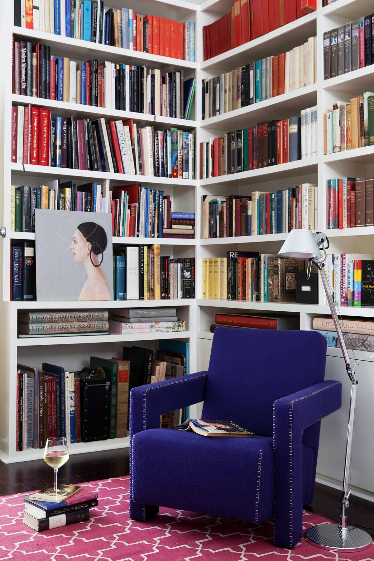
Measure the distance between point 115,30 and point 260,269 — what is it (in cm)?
176

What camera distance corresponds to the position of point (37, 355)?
3.87 metres

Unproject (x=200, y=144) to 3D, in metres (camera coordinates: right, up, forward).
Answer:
(0.09, 0.92, 4.09)

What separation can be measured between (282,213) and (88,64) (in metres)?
1.49

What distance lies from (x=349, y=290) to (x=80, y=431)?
1.81 m

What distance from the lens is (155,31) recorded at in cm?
394

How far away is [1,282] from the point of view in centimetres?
351

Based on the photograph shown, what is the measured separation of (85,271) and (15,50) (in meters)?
1.33

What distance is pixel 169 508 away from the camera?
2688mm

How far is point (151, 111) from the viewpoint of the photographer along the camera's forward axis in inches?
155

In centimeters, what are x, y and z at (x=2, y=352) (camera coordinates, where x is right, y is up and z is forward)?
(-111, -43, 364)

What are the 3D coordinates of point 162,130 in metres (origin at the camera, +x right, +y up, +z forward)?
(-0.17, 1.02, 4.12)

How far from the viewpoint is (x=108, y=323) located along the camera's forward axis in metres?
3.79

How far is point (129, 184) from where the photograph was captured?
4070 millimetres

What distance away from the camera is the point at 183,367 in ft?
12.8

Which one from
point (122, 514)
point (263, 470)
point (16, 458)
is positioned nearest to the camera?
point (263, 470)

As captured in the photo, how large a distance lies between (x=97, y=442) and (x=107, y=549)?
1402 millimetres

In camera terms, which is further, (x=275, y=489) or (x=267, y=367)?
(x=267, y=367)

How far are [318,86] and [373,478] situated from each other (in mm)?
1965

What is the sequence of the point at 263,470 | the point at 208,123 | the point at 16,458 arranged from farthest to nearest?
the point at 208,123 → the point at 16,458 → the point at 263,470

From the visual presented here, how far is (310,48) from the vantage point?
3238mm

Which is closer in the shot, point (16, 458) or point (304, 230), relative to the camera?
point (304, 230)

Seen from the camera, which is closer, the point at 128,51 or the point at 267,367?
the point at 267,367
